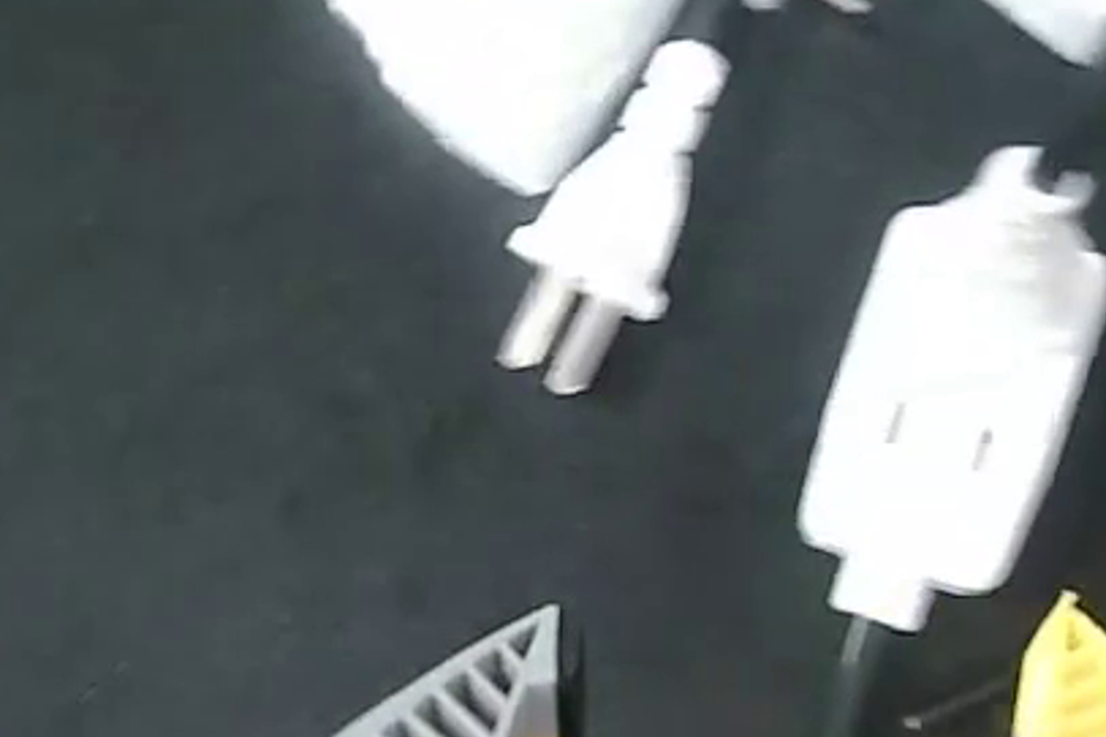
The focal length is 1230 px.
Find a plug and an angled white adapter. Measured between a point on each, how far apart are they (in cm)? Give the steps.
Plug: pixel (599, 246), depth ≈ 17.6 cm
Angled white adapter: pixel (985, 305), depth ≈ 16.3 cm
Offset in the image plane ≈ 5.2 cm
Depth offset = 17.6 − 16.3 = 1.3 cm
Total distance = √(offset in the image plane² + depth offset²) = √(5.2² + 1.3²) = 5.4 cm
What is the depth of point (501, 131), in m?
0.180
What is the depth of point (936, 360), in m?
0.166
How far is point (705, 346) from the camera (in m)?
0.192
